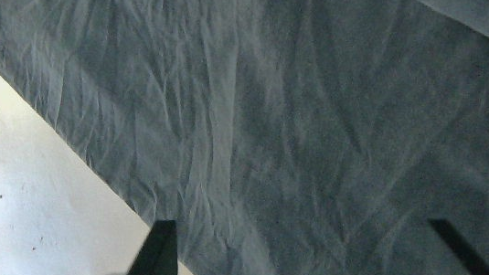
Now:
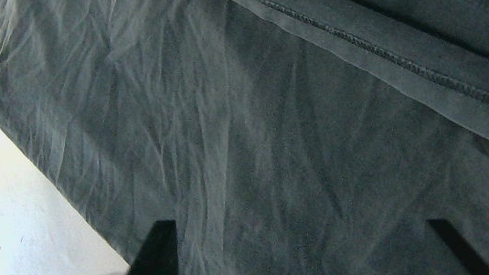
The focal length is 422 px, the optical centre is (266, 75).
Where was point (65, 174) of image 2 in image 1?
[64, 116]
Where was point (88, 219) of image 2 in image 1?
[88, 163]
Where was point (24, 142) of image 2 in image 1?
[21, 84]
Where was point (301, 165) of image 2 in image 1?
[315, 96]
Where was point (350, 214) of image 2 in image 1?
[369, 147]
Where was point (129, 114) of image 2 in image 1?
[129, 49]
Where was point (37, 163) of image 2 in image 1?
[34, 106]
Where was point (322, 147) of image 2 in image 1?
[339, 75]
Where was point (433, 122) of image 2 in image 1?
[470, 42]
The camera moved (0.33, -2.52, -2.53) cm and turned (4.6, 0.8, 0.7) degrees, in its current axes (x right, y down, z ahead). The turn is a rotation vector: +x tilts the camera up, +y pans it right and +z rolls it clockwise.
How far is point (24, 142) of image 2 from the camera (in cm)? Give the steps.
In image 1: (21, 84)
Lens distortion: small
With the camera's turn undone = (21, 84) rotated by (-4.6, -0.8, -0.7) degrees = (12, 121)
Shift in y = 121 − 142 = -21 px
Pixels from centre = 121 − 75 = 46 px
Depth = (focal length × move down − pixels from centre × move ahead) ÷ shift = (422 × (-2.52) − 46 × (-2.53)) ÷ (-21) = (-1063.44 − (-116.38)) ÷ (-21) = -947.06 ÷ (-21) = 45.1 cm
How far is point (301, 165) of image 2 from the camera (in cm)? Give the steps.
In image 1: (315, 96)
Lens distortion: small
With the camera's turn undone = (315, 96) rotated by (-4.6, -0.8, -0.7) degrees = (310, 130)
Shift in y = 130 − 165 = -35 px
Pixels from centre = 130 − 75 = 55 px
Depth = (focal length × move down − pixels from centre × move ahead) ÷ shift = (422 × (-2.52) − 55 × (-2.53)) ÷ (-35) = (-1063.44 − (-139.15)) ÷ (-35) = -924.29 ÷ (-35) = 26.4 cm
